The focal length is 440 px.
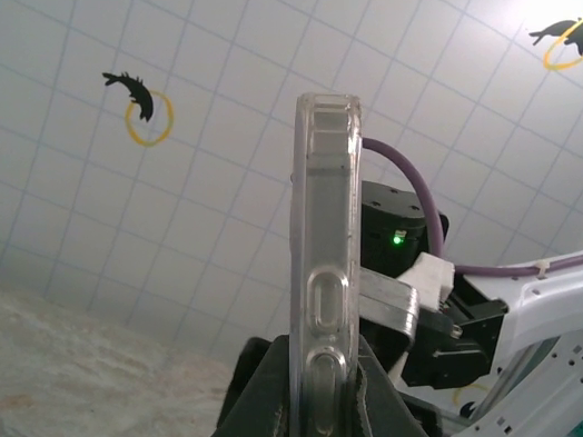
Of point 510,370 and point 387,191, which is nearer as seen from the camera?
point 387,191

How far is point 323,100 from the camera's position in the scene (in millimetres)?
77

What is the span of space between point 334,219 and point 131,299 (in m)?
0.718

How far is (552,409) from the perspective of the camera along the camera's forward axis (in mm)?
410

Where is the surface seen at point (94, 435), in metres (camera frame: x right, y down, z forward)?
(-0.215, 0.236, 0.486)

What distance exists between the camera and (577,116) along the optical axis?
65.1cm

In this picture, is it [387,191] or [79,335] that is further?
[79,335]

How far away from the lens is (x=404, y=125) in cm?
64.8

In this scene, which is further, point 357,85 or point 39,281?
point 39,281

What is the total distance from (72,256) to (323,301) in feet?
2.355

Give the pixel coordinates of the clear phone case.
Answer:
(325, 217)

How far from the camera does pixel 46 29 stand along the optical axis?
1.949ft

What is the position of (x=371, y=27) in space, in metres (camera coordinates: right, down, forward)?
(0.112, -0.270, 0.603)

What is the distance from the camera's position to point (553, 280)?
341 mm

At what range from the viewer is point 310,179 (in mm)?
76

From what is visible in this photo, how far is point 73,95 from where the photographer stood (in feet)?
2.042

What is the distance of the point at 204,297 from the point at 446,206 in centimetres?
42.3

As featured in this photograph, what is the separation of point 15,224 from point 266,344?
0.622m
